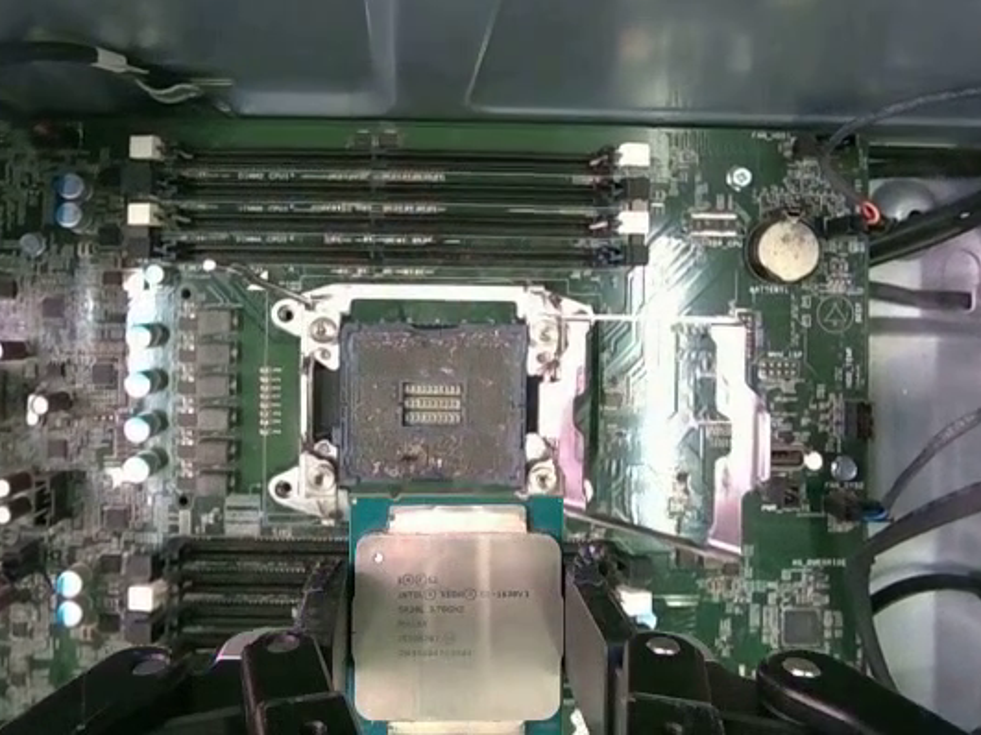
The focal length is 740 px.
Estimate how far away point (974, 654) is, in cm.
25.1
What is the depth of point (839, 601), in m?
0.238
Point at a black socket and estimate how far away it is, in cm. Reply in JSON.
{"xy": [433, 405], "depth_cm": 23.4}
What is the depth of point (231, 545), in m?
0.231
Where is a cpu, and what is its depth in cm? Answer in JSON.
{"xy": [457, 614], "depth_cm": 15.0}
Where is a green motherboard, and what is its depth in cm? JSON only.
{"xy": [30, 239], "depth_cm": 23.4}
